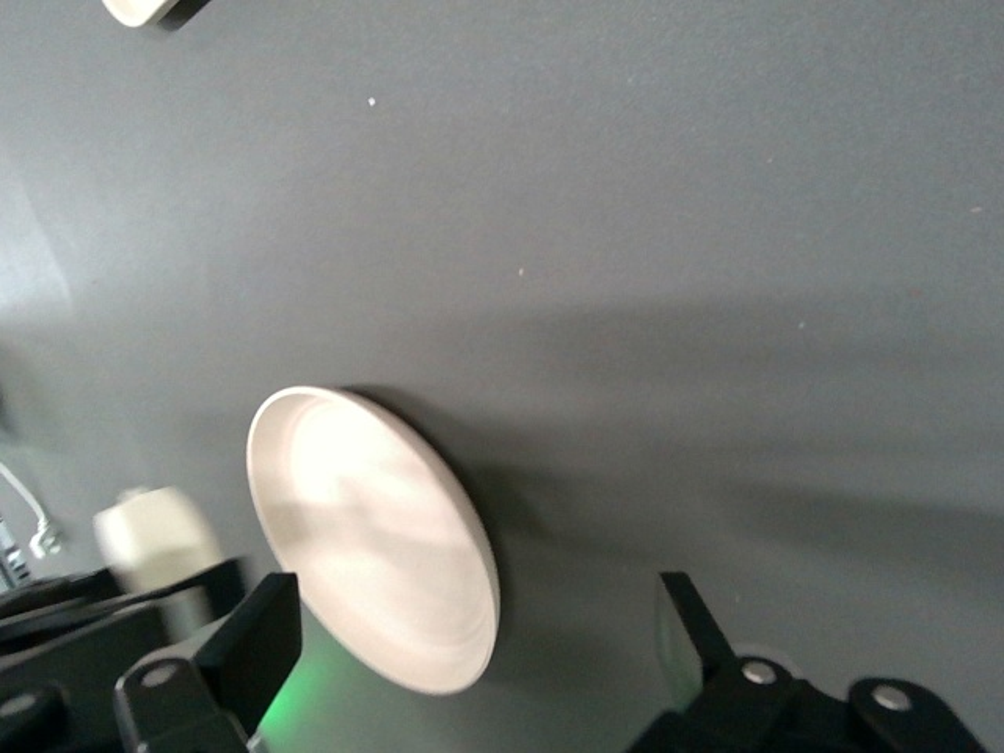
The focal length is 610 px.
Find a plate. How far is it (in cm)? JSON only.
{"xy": [367, 516], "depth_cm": 35.9}
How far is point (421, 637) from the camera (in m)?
0.368
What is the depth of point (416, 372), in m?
0.304
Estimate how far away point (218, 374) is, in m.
0.417
